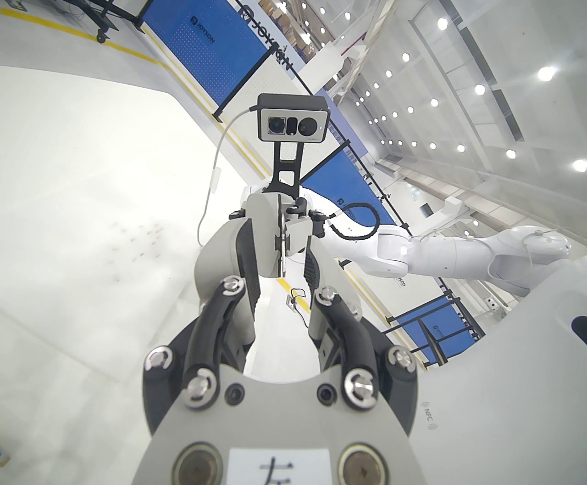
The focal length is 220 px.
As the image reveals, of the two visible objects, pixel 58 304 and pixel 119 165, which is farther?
pixel 119 165

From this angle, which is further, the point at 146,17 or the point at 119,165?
the point at 146,17

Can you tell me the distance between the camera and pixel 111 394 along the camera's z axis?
0.200 metres

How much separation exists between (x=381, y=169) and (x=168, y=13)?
7020 mm

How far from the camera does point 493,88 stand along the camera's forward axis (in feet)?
14.993

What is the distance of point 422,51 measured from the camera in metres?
5.289

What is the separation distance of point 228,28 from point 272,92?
84.5 cm

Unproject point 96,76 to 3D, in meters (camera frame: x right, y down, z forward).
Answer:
(-1.338, -1.178, 1.418)

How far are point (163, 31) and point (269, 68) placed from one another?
1410 millimetres

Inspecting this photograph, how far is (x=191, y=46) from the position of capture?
2530mm

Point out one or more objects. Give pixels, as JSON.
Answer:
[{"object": "key", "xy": [281, 262]}]

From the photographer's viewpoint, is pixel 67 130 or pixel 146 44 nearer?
pixel 67 130

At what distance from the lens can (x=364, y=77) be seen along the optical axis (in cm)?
727.7

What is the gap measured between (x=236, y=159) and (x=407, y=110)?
698.2 centimetres

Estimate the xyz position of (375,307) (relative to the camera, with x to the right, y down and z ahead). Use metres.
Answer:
(1.835, 1.309, 4.400)

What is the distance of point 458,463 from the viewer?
25.3cm

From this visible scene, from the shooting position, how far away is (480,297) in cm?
472.2

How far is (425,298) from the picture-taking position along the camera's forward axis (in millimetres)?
4050
